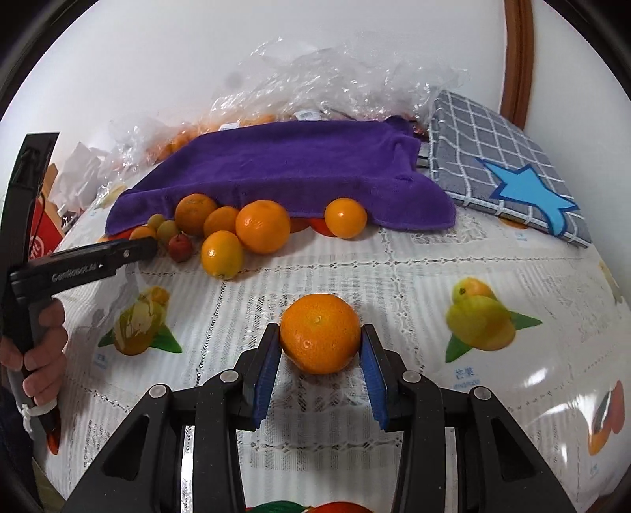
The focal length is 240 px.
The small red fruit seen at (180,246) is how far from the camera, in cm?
18.1 centimeters
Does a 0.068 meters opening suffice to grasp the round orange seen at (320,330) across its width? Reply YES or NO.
YES
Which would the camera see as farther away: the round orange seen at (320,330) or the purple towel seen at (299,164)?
the purple towel
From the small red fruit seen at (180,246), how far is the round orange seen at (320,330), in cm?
14.7 centimeters
